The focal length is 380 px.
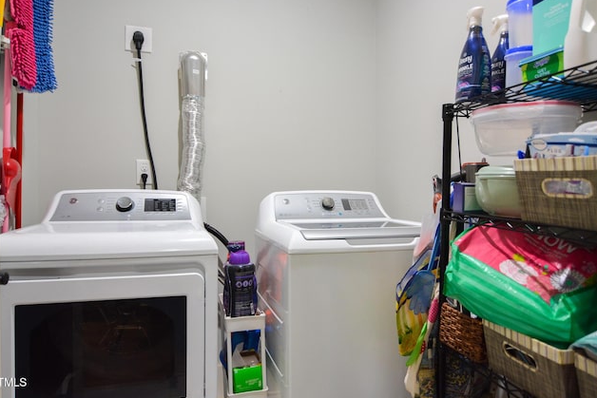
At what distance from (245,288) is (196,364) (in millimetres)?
314

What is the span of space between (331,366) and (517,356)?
62 centimetres

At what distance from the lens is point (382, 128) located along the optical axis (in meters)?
2.27

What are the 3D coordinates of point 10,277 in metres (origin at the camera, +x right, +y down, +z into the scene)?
(-0.79, 0.22, 1.05)

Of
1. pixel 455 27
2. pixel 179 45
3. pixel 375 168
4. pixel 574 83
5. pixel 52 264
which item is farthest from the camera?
pixel 375 168

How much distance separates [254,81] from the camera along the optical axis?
6.92ft

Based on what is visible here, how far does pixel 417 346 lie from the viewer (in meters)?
1.18

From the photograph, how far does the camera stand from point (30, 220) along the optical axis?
69.1 inches

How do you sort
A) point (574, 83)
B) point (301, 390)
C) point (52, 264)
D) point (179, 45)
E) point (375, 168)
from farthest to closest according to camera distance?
1. point (375, 168)
2. point (179, 45)
3. point (301, 390)
4. point (52, 264)
5. point (574, 83)

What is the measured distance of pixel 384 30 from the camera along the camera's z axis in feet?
7.34

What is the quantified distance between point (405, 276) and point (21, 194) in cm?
152

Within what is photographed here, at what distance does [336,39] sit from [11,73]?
1607mm

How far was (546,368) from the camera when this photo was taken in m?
0.79

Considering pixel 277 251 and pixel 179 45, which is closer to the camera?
pixel 277 251

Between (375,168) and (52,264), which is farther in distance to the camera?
(375,168)

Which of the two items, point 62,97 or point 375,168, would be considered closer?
point 62,97

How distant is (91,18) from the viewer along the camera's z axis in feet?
6.09

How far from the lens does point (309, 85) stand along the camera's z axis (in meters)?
2.21

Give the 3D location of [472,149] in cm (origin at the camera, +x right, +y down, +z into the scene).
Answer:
(71, -20, 156)

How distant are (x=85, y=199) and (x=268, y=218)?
0.74 m

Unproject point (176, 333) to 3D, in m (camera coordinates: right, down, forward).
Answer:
(-0.37, 0.41, 1.17)

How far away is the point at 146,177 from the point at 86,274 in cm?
91

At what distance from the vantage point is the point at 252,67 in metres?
2.10
